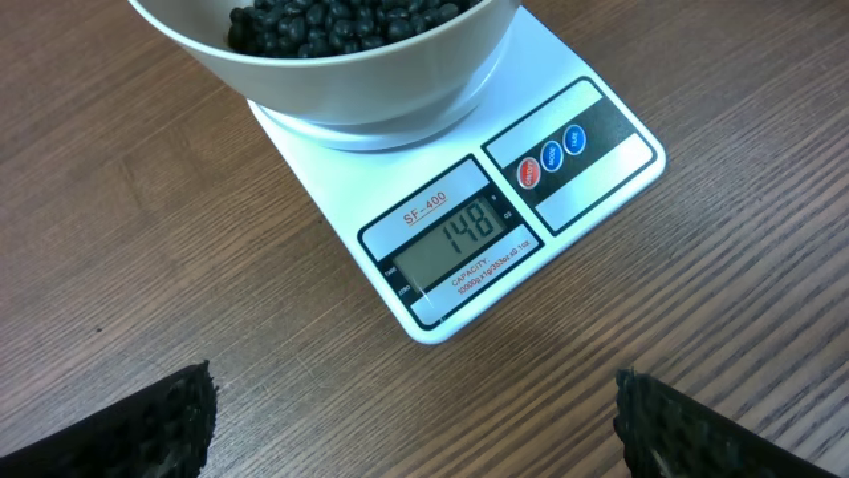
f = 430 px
left or right to line up w/ the scale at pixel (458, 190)? Tell me briefly.
Answer: Going by the photo, right.
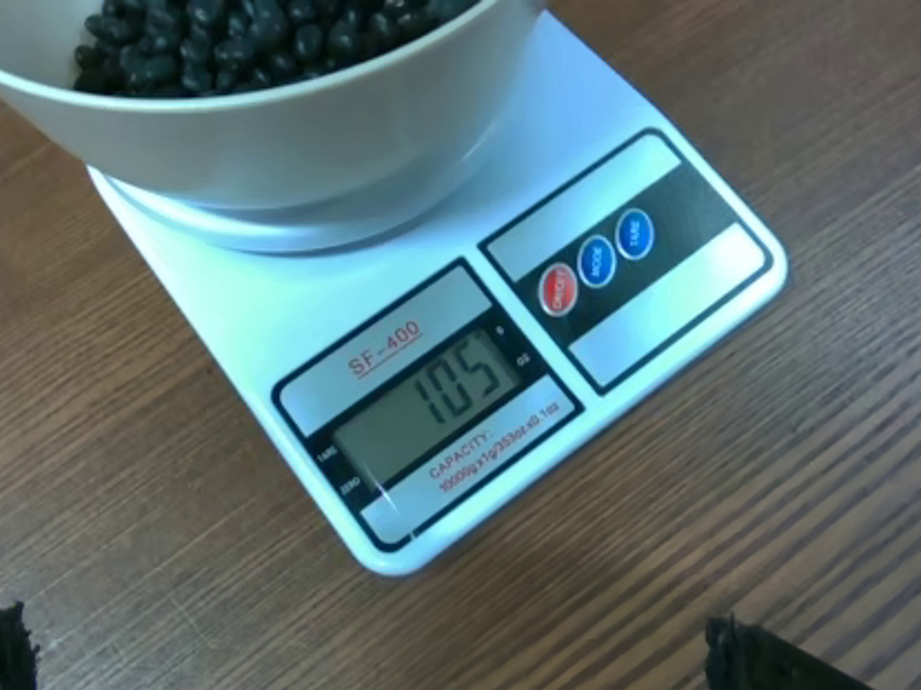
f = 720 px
left or right to line up w/ the bowl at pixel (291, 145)? Tell me briefly.
Answer: Going by the photo, left.
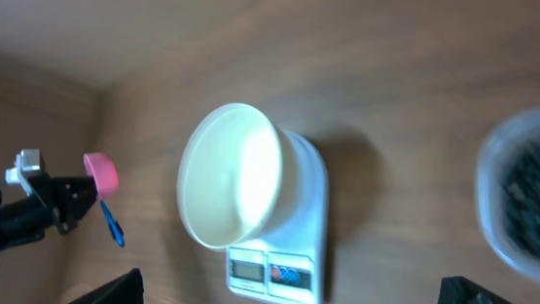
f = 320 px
left or right to line up w/ the scale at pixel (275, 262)? Tell me briefly.
Answer: Going by the photo, left.
